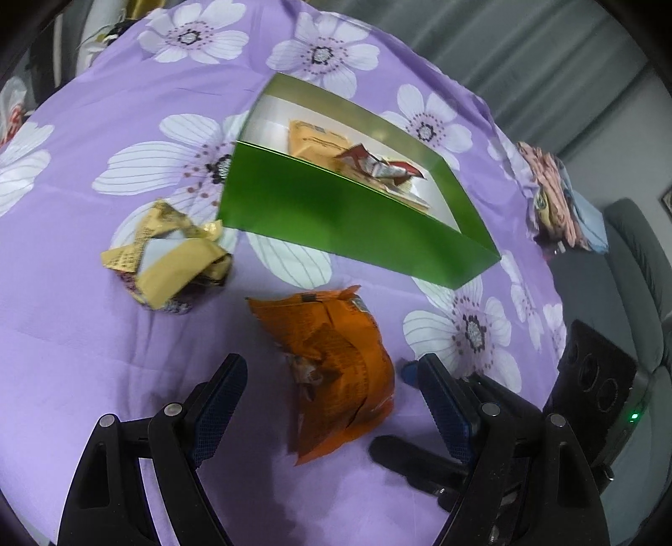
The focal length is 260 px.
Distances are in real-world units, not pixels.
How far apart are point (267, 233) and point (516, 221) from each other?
2.519ft

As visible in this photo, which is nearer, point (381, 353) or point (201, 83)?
point (381, 353)

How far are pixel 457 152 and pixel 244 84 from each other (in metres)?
0.499

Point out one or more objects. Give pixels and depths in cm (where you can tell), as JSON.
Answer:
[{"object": "yellow-brown wrapped snack", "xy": [167, 256], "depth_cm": 9.5}, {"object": "grey sofa", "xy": [638, 269]}, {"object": "green box", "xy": [348, 219], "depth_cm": 17.9}, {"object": "orange snack packet", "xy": [336, 365], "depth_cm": 11.4}, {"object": "purple cloth", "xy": [84, 336]}]

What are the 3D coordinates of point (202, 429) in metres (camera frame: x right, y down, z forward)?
(-0.041, 0.044, 0.064)

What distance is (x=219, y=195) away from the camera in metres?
0.184

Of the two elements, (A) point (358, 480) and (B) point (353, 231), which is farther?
(B) point (353, 231)

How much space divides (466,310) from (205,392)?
0.941ft

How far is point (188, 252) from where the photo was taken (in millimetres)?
102

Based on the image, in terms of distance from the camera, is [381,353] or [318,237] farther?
[318,237]

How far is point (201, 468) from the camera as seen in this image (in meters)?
0.090

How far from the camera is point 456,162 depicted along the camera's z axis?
531 millimetres

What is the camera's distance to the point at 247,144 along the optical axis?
0.394 feet

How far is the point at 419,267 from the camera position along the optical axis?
0.239 m

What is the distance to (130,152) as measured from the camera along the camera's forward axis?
15.2cm

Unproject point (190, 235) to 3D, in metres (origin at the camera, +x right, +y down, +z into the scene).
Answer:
(-0.068, -0.024, 0.107)

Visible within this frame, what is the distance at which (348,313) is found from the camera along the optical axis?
137 mm

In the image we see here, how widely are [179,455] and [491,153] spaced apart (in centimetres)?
77.2
